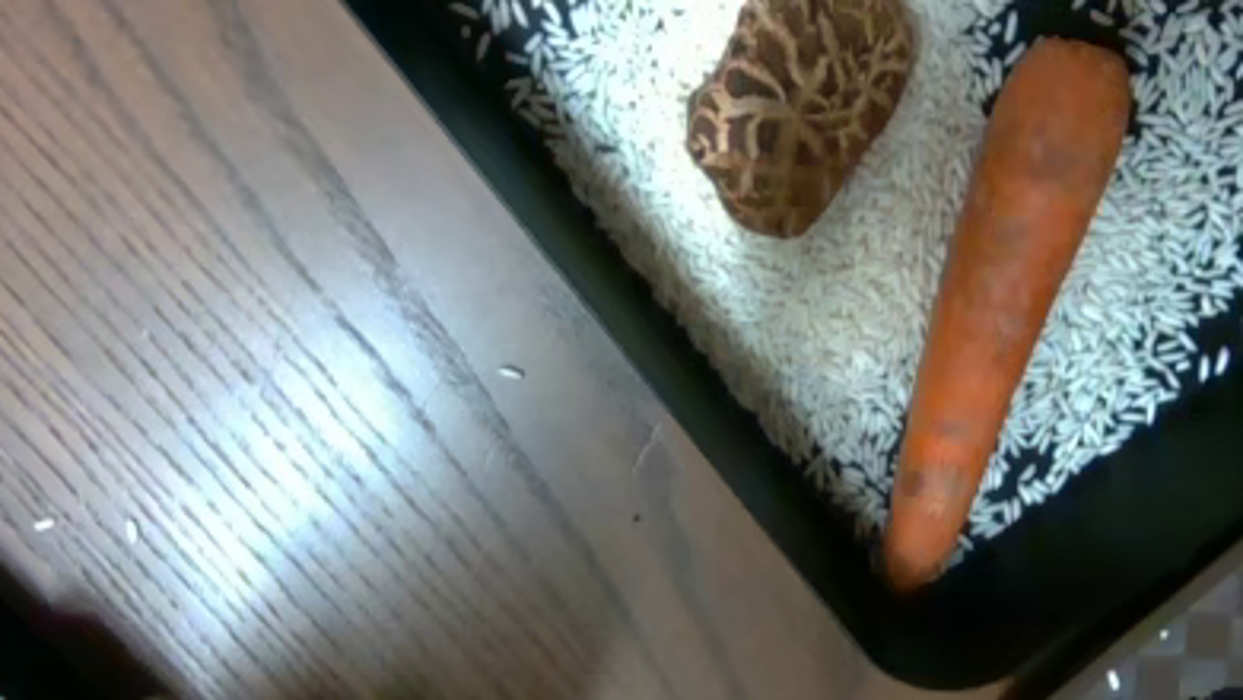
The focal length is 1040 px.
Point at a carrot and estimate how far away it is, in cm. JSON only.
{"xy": [1060, 112], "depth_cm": 22.1}
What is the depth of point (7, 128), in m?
0.246
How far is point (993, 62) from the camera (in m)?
0.244
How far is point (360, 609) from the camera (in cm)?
27.6
